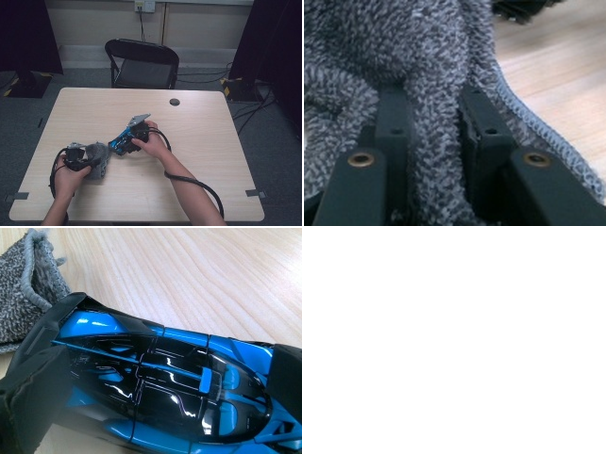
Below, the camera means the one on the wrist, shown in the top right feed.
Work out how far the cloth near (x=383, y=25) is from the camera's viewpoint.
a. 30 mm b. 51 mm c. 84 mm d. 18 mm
c
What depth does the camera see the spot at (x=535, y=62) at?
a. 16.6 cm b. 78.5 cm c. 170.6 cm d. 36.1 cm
a
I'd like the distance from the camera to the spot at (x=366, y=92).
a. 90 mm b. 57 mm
a
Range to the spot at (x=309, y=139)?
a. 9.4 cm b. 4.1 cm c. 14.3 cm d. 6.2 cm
a
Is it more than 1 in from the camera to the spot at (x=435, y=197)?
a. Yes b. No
a
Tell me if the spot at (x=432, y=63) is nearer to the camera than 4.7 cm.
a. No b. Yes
a
